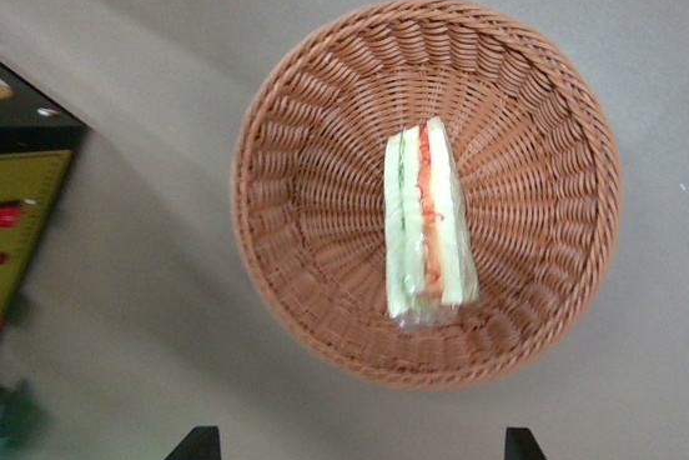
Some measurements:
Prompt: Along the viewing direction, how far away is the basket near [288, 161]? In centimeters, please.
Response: It's roughly 40.3 cm from the lens.

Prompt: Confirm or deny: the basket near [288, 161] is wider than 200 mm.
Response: yep

